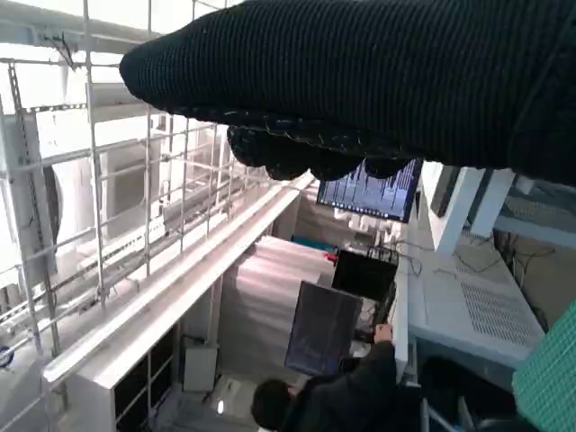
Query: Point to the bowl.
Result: no bowl in view
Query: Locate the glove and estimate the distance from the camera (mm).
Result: (378, 81), 59 millimetres
